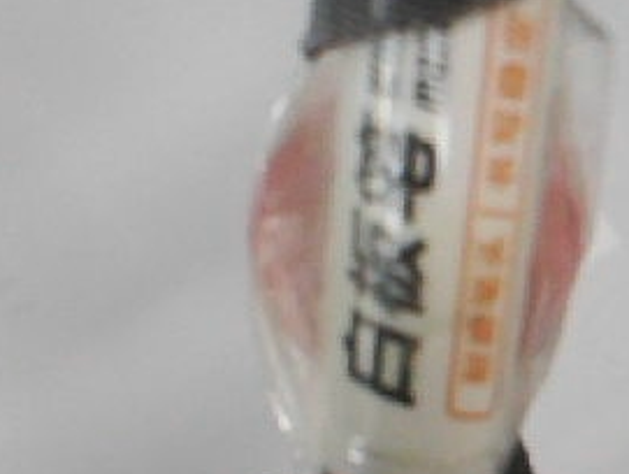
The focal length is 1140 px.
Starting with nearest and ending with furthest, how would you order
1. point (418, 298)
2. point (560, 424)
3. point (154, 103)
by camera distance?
point (418, 298), point (154, 103), point (560, 424)

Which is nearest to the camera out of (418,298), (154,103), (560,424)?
(418,298)

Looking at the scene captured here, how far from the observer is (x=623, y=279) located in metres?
0.266

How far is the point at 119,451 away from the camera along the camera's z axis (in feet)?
0.822

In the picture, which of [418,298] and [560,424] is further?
[560,424]

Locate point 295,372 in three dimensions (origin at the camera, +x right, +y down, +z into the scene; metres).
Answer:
(-0.002, 0.012, 0.096)

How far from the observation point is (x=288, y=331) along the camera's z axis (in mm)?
96

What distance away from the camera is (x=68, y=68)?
8.31 inches

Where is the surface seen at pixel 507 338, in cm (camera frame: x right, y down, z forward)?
(1.5, 0.8, 8.8)

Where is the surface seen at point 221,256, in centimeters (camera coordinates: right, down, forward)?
(-1.9, 0.4, 23.6)

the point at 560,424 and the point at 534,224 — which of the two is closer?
the point at 534,224

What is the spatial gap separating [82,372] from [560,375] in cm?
11.4

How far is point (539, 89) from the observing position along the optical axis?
82 millimetres

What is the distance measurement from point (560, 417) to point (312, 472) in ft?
0.631

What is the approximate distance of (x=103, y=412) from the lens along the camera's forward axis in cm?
24.5

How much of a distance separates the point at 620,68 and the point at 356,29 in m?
0.173

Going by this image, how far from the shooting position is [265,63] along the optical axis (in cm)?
22.1

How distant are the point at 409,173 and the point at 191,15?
0.138m

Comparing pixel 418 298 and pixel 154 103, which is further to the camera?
pixel 154 103

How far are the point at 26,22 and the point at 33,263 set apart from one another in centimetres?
4.7

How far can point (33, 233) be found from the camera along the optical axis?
0.223 meters

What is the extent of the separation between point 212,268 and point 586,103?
8.7 cm

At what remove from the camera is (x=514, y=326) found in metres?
0.088
